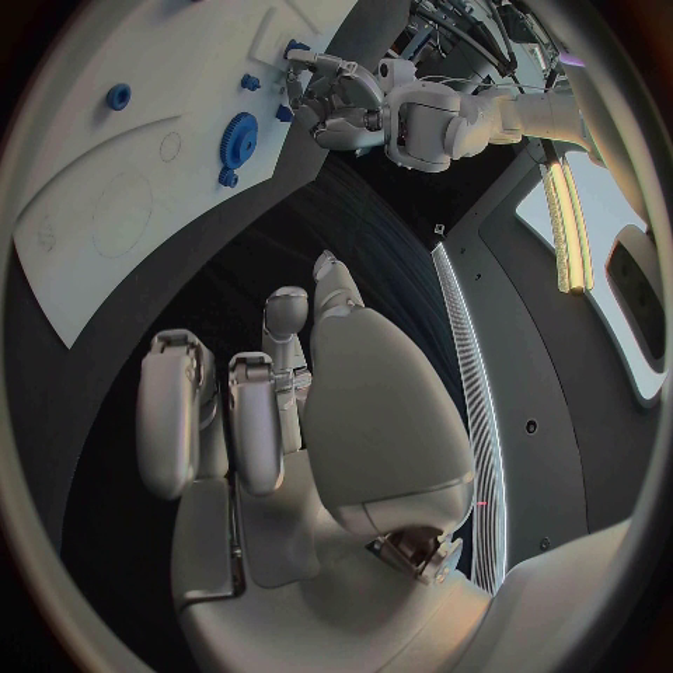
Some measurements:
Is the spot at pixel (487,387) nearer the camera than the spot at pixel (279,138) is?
no
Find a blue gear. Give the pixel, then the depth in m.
(240,140), 0.16 meters
